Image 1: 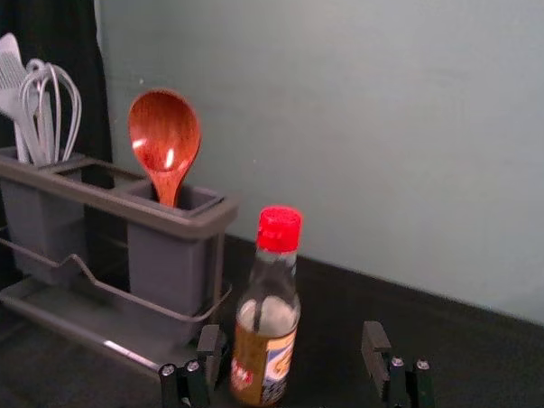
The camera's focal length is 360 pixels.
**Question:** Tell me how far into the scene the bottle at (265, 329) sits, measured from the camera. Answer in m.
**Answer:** ~0.250m.

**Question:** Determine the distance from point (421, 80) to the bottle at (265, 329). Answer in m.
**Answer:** ~0.600m.

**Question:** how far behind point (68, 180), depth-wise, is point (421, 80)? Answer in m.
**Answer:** ~0.396m.

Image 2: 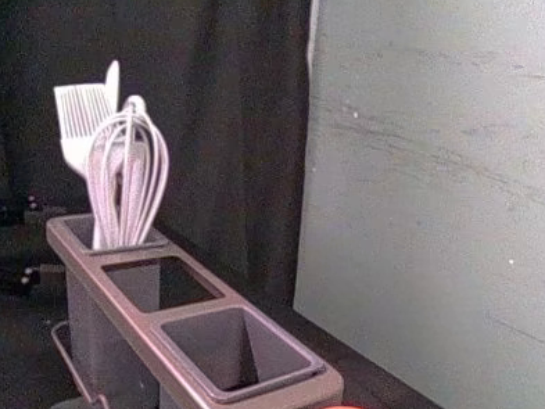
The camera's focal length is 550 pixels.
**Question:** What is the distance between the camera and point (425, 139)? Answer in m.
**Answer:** ~0.799m.

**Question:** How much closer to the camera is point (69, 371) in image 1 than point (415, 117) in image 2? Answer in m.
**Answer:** 0.508m.

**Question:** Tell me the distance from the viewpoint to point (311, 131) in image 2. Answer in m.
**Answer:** ~0.997m.

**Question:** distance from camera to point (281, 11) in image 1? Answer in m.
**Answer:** ~0.712m.

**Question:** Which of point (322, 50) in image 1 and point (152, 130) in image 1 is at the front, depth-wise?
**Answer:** Point (152, 130) in image 1.

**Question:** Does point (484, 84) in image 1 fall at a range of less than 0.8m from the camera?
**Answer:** Yes.

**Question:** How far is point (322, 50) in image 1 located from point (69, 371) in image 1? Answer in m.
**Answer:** ~0.670m.

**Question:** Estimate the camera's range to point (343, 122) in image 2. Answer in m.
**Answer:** ~0.931m.

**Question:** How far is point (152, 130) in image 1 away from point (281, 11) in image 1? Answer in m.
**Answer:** ~0.555m.

